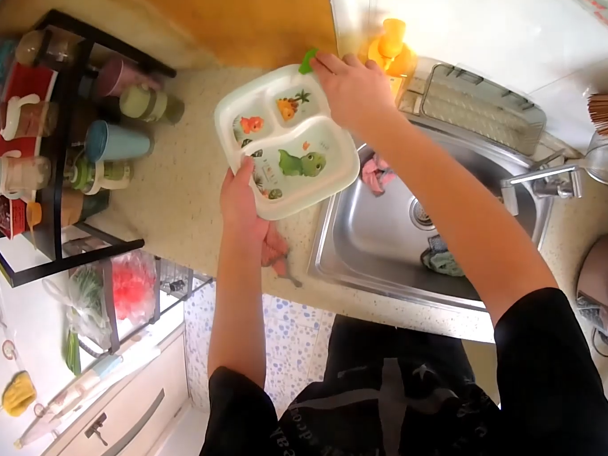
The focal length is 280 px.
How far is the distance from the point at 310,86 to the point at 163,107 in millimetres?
363

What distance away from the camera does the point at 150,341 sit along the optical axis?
3.884 ft

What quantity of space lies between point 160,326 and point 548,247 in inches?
67.05

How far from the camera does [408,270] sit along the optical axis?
750mm

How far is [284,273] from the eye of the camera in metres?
0.639

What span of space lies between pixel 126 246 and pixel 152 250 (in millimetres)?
88

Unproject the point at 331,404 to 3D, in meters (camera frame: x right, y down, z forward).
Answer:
(0.029, 0.222, 0.294)

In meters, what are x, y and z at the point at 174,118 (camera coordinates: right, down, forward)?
(-0.359, -0.296, 0.648)

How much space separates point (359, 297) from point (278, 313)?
1.027 metres

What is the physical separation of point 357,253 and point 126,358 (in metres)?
1.143

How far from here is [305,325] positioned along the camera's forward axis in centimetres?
150.7

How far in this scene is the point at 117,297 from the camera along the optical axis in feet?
2.603

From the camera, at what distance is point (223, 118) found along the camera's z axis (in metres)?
0.410

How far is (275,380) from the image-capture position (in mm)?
1571

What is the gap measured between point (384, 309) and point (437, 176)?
0.424m

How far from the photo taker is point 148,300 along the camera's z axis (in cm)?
88.6

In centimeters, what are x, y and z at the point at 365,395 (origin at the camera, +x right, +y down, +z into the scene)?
(7.1, 21.2, 29.5)

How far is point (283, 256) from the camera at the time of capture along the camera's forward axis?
62.6 cm
